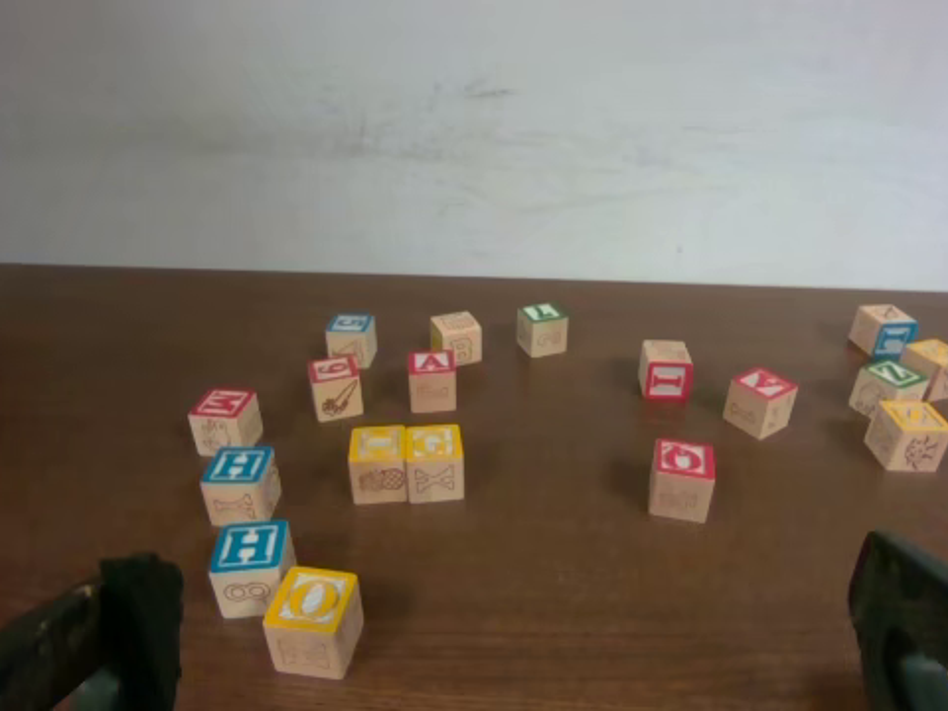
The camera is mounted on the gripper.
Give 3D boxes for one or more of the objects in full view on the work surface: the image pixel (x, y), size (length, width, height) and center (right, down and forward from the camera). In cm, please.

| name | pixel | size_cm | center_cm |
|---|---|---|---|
| wooden alphabet block | [313, 625] | [3.3, 2.8, 3.4] | [-6.4, 11.5, 26.8] |

